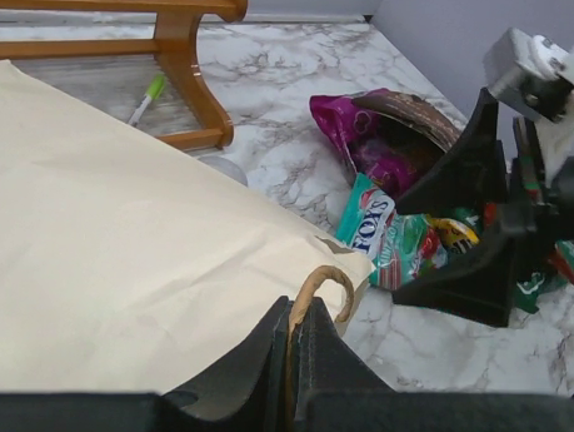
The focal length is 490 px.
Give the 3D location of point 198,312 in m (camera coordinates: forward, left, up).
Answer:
(0.206, 0.037, -0.041)

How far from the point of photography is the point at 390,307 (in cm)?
52.2

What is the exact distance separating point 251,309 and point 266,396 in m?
0.134

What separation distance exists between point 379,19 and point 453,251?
646 millimetres

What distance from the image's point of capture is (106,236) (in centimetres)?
22.8

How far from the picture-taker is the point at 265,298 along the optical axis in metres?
0.216

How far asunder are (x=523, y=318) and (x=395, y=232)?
8.16 inches

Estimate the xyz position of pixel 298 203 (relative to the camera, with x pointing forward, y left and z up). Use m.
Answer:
(0.578, -0.014, 0.014)

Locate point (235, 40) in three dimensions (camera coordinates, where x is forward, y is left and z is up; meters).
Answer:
(0.764, 0.076, 0.264)

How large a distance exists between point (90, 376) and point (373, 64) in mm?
792

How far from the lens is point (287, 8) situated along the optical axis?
88.6 centimetres

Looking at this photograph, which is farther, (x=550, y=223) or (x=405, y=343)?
(x=405, y=343)

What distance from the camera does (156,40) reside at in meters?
0.638

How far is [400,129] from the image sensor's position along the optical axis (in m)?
0.623

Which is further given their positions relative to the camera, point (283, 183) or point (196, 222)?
point (283, 183)

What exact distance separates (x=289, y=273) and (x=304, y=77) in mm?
586

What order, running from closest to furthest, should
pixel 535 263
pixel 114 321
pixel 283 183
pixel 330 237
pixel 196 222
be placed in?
pixel 114 321 < pixel 196 222 < pixel 330 237 < pixel 535 263 < pixel 283 183

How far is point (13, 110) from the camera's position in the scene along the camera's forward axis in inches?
12.05

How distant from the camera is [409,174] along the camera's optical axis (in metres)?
0.588

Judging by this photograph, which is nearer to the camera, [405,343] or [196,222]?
[196,222]

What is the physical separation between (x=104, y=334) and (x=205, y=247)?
0.059 m

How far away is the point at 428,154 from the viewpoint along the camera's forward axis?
617mm

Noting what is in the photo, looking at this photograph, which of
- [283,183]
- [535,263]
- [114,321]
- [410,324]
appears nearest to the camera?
[114,321]
